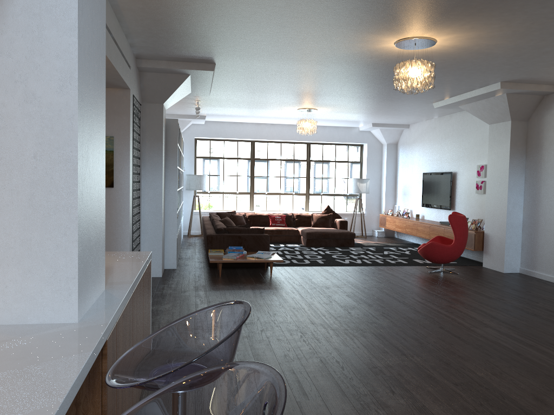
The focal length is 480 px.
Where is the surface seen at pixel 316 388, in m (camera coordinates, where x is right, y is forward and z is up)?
(0.28, 3.38, -1.28)

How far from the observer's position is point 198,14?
447 cm

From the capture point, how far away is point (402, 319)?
5142 mm

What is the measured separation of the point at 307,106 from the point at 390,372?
273 inches

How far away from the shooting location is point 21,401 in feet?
4.12

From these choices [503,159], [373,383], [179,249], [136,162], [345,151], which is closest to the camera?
[373,383]

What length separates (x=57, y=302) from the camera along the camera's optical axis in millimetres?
1924

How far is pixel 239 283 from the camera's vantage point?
6.75 meters

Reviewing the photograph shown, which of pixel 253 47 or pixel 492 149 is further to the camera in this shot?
pixel 492 149

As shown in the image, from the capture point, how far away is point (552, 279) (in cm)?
736

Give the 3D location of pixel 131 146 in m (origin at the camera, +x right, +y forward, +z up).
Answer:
(-1.76, 5.80, 0.74)

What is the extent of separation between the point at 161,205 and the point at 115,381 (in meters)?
5.70

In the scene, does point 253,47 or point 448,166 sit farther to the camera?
point 448,166

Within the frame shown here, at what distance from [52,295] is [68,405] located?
2.32 feet

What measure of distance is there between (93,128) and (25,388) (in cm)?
123

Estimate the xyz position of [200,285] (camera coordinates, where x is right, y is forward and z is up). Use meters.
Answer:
(-1.05, 6.59, -1.07)

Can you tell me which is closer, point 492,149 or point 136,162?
point 136,162

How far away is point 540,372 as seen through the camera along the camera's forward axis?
12.3 feet

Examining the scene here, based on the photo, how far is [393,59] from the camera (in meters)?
5.91

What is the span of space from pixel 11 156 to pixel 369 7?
3351 mm

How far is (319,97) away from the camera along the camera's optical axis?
8694 millimetres

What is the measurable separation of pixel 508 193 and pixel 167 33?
19.7 ft

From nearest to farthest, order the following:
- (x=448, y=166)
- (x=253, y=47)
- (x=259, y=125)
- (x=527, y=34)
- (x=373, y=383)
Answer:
(x=373, y=383) → (x=527, y=34) → (x=253, y=47) → (x=448, y=166) → (x=259, y=125)
